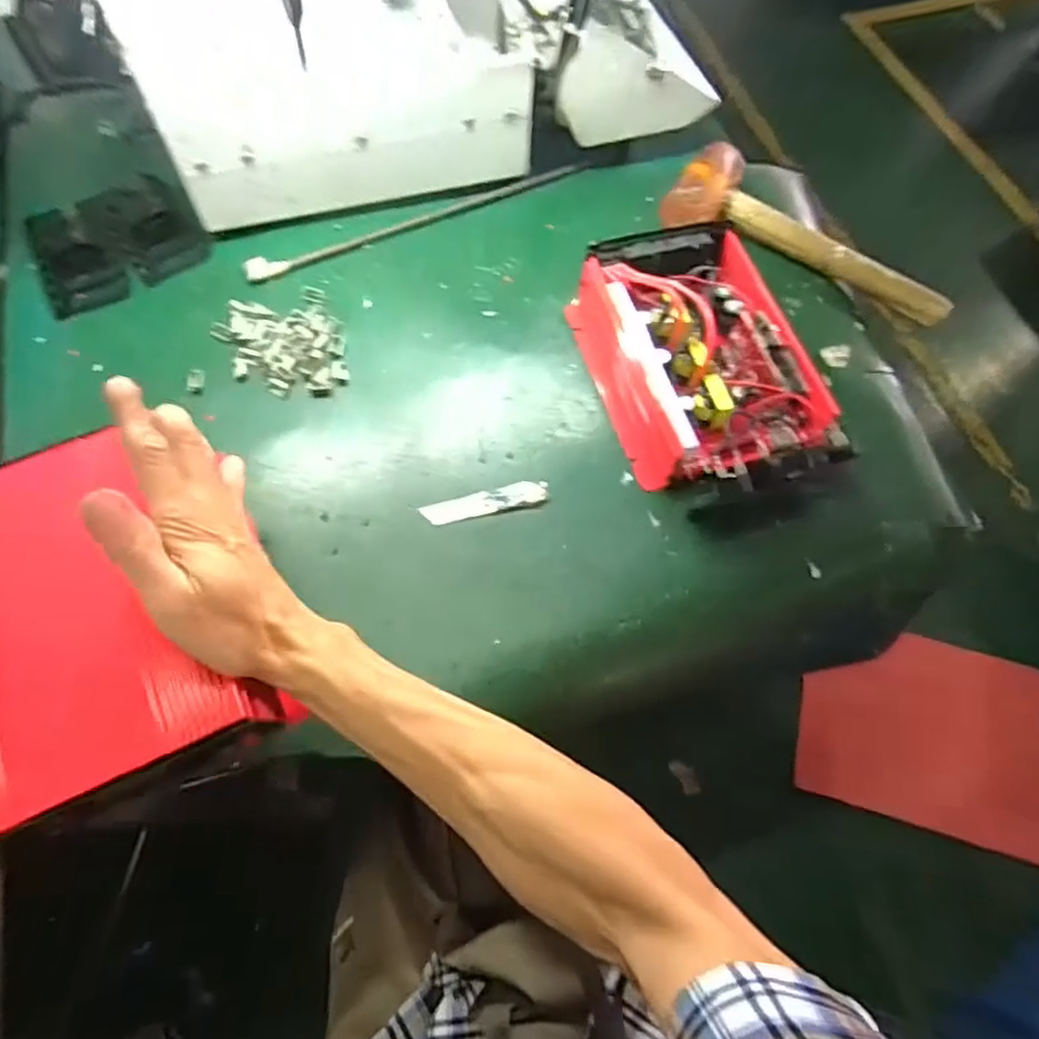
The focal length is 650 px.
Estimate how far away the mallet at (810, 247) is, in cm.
63.1
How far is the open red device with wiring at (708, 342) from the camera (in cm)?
55.6
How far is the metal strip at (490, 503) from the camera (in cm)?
52.4
